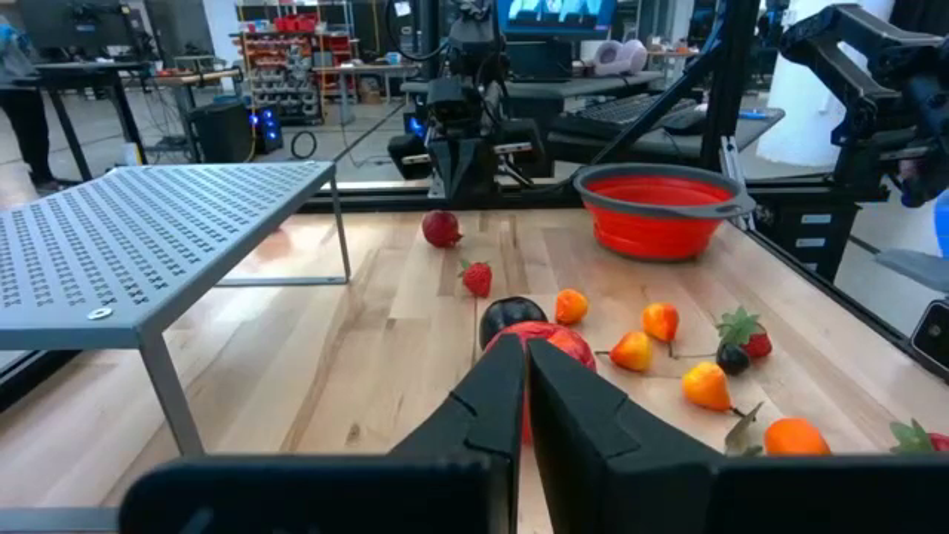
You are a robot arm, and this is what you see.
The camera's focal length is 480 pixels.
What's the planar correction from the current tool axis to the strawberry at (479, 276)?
You'd move 11 millimetres left and 128 millimetres down.

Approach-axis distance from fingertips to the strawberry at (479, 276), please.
Looks like 395 millimetres.

